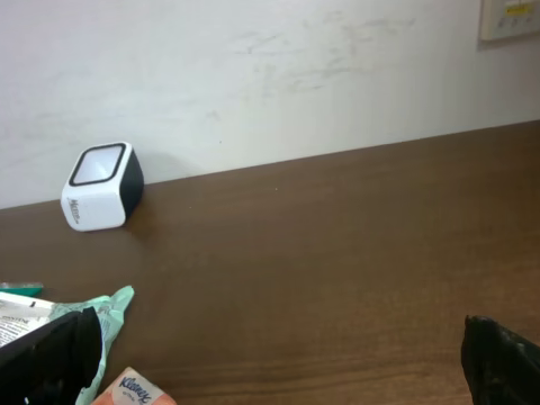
> An instruction says 'move ___ from the light green pouch located at 109,305 to reach the packet located at 17,314' in the camera's view. Which word would make it wrong, right or left?
Right
> In the camera's view, which way would the packet located at 17,314 need to slide to line up with the light green pouch located at 109,305: right or left?
Right
